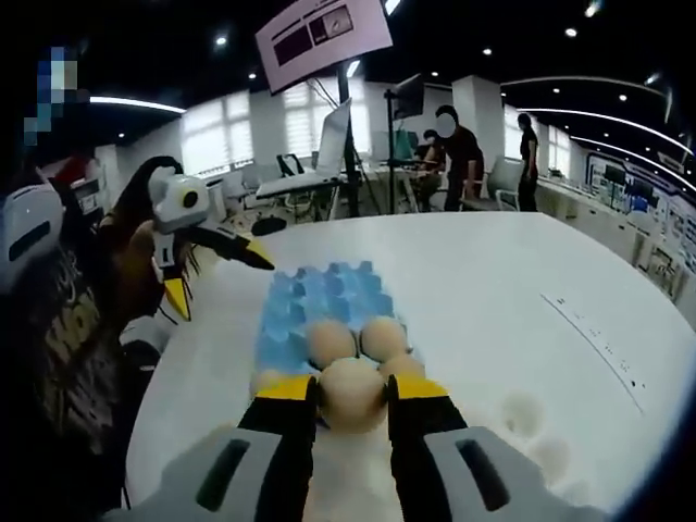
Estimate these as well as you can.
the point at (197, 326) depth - 26.3 cm.
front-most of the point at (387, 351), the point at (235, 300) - The point at (387, 351).
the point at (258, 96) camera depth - 306.6 cm.
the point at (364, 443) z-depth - 11.8 cm.
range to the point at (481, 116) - 290.4 cm.
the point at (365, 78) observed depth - 313.7 cm.
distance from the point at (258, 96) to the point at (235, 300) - 448.1 cm.
